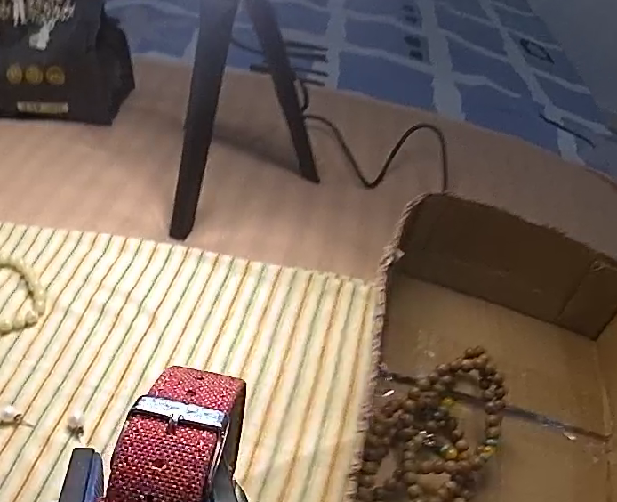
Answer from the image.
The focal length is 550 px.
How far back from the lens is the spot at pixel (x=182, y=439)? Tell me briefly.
It's roughly 3.8in from the lens.
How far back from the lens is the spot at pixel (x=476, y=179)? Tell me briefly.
Estimated at 17.5in.
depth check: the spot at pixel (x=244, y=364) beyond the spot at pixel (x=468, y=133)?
No
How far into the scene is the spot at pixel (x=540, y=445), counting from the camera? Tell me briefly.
The depth is 10.3in.
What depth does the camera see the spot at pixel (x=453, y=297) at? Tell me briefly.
It's 12.8in away.
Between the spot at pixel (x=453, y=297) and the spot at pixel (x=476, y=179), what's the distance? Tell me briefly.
Close to 6.2in.
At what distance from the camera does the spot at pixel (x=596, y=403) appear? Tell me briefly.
Somewhere near 11.4in.
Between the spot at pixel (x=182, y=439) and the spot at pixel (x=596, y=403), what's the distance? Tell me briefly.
Looks like 11.2in.
